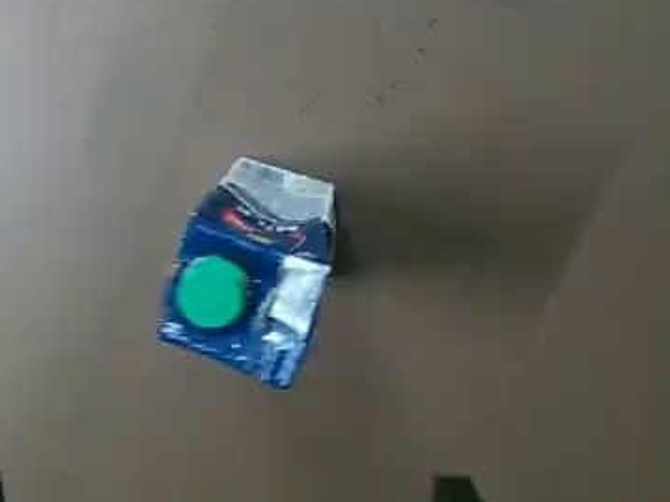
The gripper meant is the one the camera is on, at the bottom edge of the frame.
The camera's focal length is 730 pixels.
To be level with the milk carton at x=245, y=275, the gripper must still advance 0.189 m.
